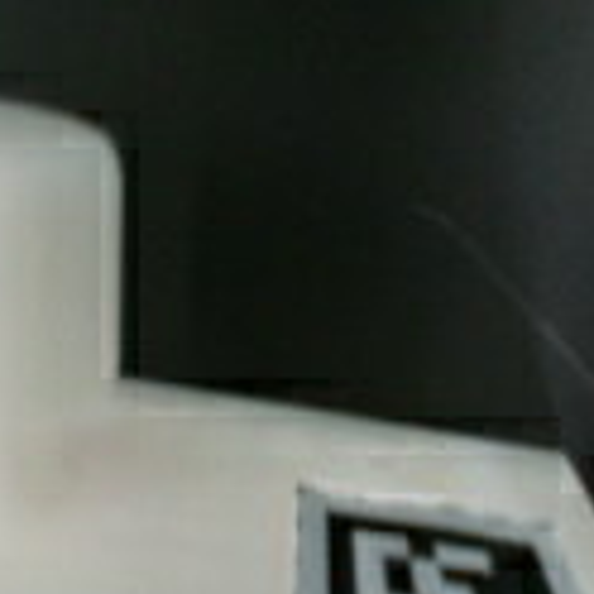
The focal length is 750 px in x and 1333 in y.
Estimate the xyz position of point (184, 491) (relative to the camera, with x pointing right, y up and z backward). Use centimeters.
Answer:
(-1.1, -1.0, -7.2)

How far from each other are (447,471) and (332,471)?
13 mm

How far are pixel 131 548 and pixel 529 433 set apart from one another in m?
0.048

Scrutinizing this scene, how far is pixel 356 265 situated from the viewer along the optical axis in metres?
0.087

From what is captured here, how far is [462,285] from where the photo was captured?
86mm

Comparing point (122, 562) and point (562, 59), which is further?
point (562, 59)

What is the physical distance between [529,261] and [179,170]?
0.040m

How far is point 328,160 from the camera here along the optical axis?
8.5cm

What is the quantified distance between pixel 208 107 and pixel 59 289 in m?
0.028

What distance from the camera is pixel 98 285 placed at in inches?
2.51

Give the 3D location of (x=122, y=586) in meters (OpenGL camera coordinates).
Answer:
(-0.014, -0.013, -0.060)

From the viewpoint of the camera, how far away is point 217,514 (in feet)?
0.227

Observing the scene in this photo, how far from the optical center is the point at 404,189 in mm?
85

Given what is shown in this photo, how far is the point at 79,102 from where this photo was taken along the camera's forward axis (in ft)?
0.282

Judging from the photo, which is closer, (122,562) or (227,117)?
(122,562)

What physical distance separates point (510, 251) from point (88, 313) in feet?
0.155

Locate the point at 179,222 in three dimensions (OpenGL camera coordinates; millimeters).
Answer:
(-13, 5, -87)

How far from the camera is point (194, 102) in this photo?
0.280ft

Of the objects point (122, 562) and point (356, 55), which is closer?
point (122, 562)

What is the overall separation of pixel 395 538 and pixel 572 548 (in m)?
0.018

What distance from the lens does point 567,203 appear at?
85 mm
